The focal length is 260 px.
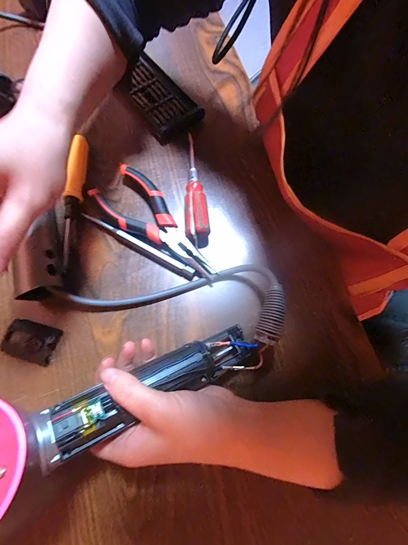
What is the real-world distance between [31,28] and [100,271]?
1.247 ft

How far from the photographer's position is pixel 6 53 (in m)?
0.372

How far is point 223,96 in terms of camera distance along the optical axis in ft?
1.155

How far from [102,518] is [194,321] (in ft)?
0.553

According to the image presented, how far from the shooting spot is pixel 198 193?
28.1 centimetres

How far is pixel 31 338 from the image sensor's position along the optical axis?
0.773ft

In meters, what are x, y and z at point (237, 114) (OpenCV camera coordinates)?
(0.043, -0.201, 0.341)

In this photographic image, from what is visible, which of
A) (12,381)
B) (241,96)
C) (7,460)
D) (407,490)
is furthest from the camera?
(241,96)

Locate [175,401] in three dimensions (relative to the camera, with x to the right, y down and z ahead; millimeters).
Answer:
(-19, 86, 176)

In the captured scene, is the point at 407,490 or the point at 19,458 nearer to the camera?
the point at 19,458

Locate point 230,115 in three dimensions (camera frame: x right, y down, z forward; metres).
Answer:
(0.034, -0.200, 0.340)

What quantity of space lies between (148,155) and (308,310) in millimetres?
258

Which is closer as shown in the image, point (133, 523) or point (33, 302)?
point (133, 523)

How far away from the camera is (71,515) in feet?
0.671

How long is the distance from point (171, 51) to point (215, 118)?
0.129 metres

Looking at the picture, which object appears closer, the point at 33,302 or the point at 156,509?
the point at 156,509

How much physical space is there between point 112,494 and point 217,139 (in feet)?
1.224

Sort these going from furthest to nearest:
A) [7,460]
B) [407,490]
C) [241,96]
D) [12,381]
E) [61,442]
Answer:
1. [241,96]
2. [12,381]
3. [407,490]
4. [61,442]
5. [7,460]

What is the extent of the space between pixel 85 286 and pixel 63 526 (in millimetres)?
192

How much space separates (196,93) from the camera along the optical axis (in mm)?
350

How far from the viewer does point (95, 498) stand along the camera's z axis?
0.683 feet

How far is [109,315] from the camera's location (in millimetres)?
257

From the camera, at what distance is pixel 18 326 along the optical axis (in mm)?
241
